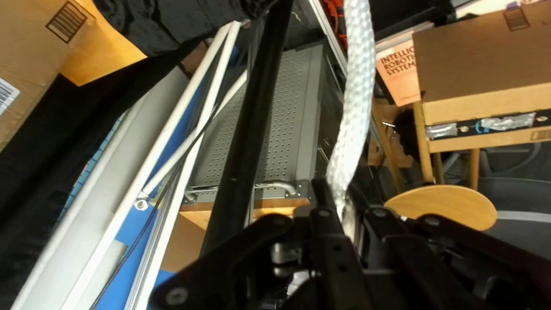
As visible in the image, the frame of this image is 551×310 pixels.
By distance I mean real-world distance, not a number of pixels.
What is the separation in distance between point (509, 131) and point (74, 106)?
1137mm

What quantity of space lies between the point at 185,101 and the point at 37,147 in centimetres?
45.6

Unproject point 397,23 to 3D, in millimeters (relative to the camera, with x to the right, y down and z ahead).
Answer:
(364, -400, 950)

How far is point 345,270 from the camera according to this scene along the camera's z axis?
0.087 m

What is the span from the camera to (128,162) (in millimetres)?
1326

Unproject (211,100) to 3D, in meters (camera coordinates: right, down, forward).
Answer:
(-0.252, -0.219, 1.227)

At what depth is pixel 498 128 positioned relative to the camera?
0.768m

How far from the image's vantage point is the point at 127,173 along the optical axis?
1322mm

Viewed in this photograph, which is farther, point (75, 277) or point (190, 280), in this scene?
point (75, 277)

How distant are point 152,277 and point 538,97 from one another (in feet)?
4.105

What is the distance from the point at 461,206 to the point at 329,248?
135.3 cm

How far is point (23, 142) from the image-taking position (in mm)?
774

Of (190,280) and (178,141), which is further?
(178,141)

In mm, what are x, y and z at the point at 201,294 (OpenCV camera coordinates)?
(-20, 37, 85)

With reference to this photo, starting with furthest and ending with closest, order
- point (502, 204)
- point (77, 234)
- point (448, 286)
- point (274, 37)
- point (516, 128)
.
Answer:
point (502, 204)
point (77, 234)
point (516, 128)
point (274, 37)
point (448, 286)

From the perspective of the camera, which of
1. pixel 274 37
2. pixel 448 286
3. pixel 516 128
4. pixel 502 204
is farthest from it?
pixel 502 204

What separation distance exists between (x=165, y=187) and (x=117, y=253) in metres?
0.320

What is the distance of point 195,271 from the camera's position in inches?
3.66

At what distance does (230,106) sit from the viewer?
1443 millimetres

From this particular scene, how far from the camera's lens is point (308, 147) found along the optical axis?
1124mm

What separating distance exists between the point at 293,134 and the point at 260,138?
0.906 meters

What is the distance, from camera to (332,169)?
155mm
